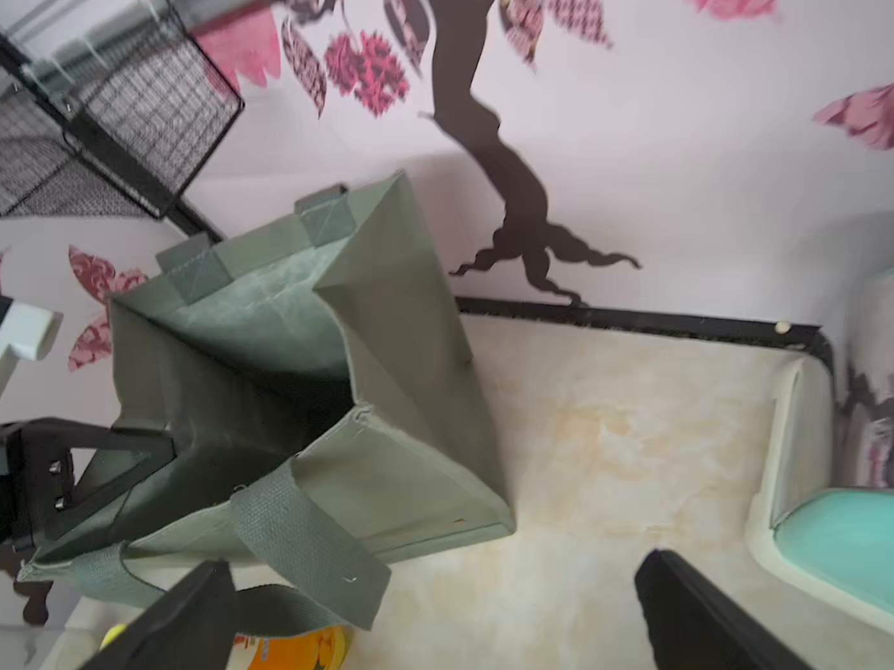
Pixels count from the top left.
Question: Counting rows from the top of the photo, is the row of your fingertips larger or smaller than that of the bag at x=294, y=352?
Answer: Larger

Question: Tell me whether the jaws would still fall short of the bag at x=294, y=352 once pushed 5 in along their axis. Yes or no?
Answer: Yes

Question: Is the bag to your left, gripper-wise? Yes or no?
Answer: Yes

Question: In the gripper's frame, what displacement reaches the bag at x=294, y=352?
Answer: 5.9 in left; 4.7 in down; 12.6 in forward

